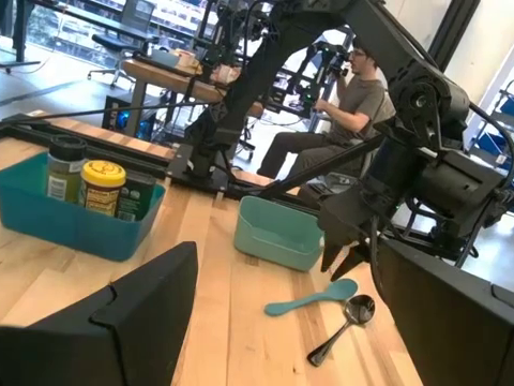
(1) Relative to my gripper, is the metal spoon located at 359,310 on the left or the right? Answer in a sentence.
Solution: The answer is right.
(2) Robot, how far up or down in your own frame do you need to shift to line up with the metal spoon located at 359,310? In inches, please. Answer in a sentence.
Solution: Offset is 10.7 inches down.
(3) distance from camera to the metal spoon located at 359,310? In inches, please. Tell me briefly.
Solution: 19.8 inches or so.
